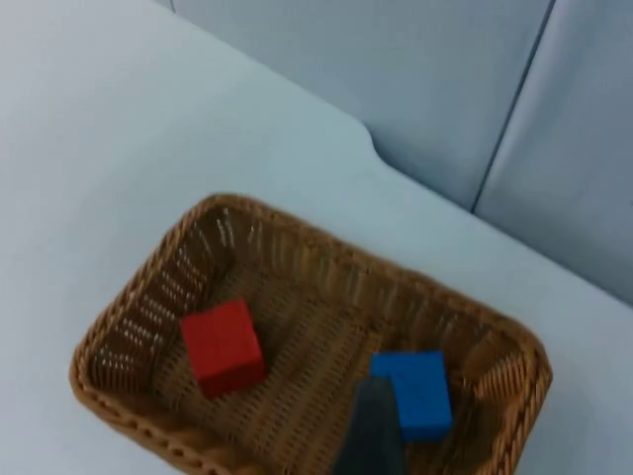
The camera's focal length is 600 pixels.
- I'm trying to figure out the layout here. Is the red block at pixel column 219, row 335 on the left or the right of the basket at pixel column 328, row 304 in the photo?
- Left.
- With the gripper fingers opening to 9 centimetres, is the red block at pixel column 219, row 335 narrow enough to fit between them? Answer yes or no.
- Yes.
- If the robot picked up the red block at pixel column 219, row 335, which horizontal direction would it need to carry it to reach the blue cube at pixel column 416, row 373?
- Right.
